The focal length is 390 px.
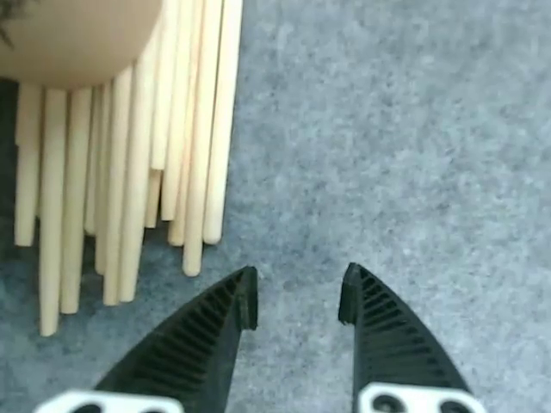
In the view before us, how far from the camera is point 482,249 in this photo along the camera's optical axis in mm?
133

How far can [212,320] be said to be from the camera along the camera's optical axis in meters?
0.10

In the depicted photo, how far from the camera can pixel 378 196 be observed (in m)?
0.13

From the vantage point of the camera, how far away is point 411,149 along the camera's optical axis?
12.8 cm

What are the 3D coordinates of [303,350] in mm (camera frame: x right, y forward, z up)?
(6, 131, -49)

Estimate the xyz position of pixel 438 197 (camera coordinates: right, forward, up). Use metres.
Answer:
(0.051, 0.130, 0.003)

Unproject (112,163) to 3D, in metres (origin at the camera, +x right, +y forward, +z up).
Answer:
(-0.050, 0.111, 0.012)

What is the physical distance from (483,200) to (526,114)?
1.26 inches

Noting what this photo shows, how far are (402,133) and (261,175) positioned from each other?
0.159 feet

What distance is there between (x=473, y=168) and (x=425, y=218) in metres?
0.02

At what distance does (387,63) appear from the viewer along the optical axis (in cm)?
12.6

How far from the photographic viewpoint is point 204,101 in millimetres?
116

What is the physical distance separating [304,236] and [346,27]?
6.8cm

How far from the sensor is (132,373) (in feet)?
0.27

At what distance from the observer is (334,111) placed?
0.13 metres

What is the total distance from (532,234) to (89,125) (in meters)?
0.15

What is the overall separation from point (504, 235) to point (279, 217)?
0.08m

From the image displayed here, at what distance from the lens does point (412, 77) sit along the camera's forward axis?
0.415 feet
